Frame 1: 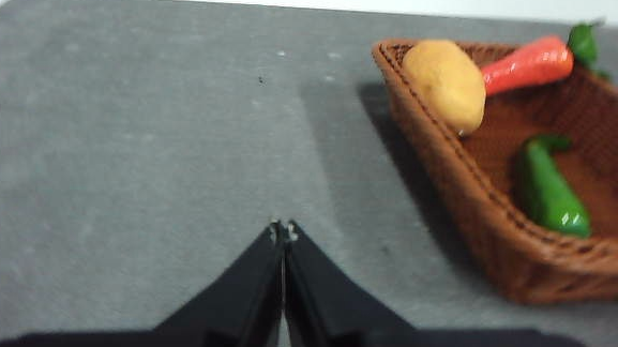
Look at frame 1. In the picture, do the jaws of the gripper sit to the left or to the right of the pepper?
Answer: left
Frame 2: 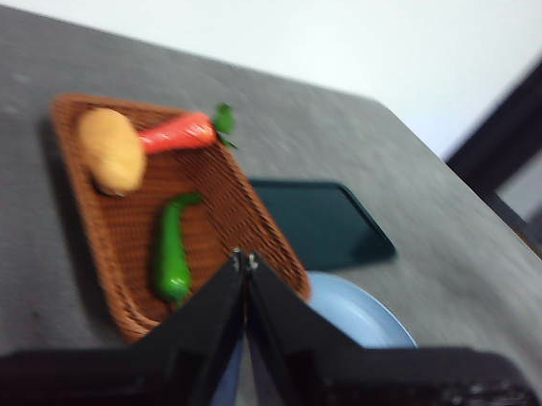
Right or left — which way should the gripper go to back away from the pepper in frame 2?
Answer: right
